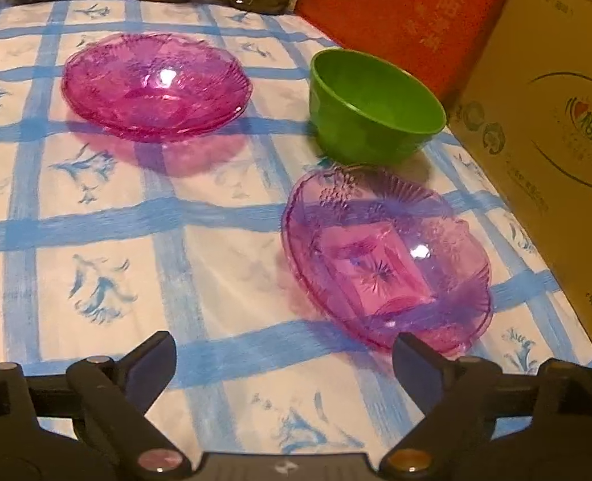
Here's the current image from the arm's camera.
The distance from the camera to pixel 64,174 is 308 millimetres.
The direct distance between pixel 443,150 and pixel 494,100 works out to 102 millimetres.
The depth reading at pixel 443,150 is 496 millimetres.
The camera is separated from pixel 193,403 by 238 millimetres.
